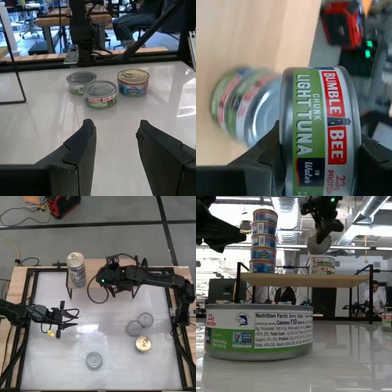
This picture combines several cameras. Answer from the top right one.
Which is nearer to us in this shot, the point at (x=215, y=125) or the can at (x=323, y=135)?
can at (x=323, y=135)
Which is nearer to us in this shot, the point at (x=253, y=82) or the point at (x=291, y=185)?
point at (x=291, y=185)
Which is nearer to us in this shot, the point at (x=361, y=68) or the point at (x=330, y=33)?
point at (x=330, y=33)
